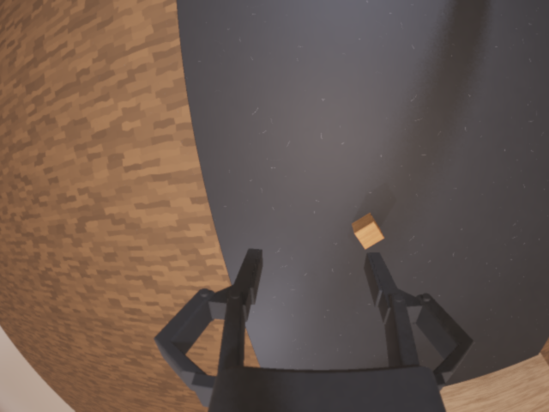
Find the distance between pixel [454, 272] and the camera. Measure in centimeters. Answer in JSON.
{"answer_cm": 39.8}
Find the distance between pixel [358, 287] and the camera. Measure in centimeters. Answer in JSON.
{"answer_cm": 42.8}
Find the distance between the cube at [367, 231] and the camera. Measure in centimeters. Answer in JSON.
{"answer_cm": 35.4}
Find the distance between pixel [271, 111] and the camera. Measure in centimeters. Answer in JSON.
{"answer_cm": 33.9}
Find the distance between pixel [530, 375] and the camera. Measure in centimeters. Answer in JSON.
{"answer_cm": 44.0}
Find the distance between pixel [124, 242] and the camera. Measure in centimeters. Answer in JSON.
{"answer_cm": 131.1}
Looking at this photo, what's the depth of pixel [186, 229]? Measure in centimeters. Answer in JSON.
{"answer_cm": 122.6}
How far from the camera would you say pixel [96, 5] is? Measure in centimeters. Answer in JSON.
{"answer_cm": 86.1}
